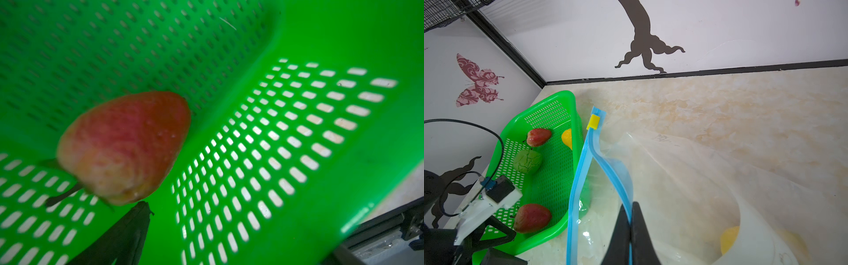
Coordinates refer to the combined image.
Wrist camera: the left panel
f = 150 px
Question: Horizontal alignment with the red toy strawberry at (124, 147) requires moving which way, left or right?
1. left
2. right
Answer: 1

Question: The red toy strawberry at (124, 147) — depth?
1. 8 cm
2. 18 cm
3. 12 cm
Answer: 1

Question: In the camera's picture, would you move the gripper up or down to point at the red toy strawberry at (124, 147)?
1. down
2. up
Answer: 2

